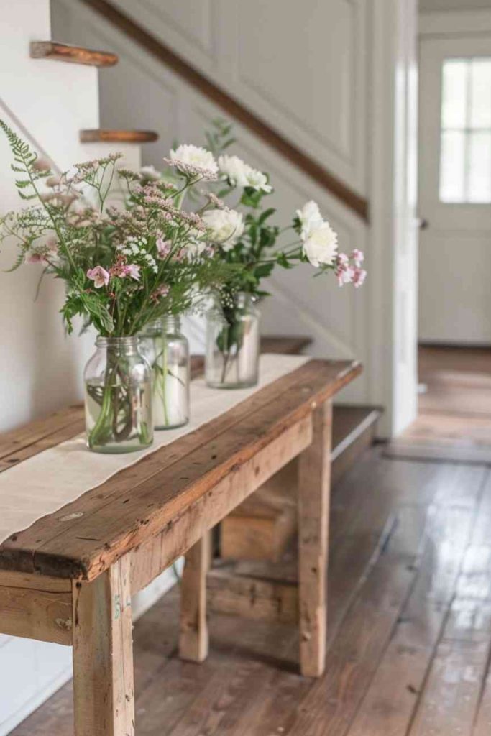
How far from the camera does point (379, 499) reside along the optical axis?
13.7 ft

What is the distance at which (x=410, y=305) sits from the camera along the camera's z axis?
204 inches

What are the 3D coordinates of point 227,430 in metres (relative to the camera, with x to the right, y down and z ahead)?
(-0.04, 0.13, 2.07)

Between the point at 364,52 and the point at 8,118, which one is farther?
the point at 364,52

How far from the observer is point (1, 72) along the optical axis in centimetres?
230

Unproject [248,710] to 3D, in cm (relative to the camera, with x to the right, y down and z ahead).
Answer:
(1, 85, 257)

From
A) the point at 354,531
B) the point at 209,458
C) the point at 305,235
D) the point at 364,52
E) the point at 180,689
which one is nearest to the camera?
the point at 209,458

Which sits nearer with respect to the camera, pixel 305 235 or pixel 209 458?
pixel 209 458

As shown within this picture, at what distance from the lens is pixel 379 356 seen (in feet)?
16.0

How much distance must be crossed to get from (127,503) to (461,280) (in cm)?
610

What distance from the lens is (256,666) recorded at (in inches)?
110

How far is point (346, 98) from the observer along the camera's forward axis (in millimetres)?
4734

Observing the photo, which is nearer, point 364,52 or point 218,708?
point 218,708

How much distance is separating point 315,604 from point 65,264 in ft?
3.94

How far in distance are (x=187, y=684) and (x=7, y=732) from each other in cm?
48

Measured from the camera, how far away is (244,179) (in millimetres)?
2328

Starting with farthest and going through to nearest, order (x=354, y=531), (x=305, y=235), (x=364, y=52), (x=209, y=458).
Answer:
(x=364, y=52) → (x=354, y=531) → (x=305, y=235) → (x=209, y=458)

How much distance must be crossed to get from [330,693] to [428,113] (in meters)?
5.38

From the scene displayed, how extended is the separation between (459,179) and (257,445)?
18.7ft

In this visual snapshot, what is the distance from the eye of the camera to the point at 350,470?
4.54 meters

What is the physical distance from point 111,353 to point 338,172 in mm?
3125

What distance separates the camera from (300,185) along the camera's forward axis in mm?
4820

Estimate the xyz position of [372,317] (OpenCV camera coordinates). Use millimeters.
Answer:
(599, -238, 4863)
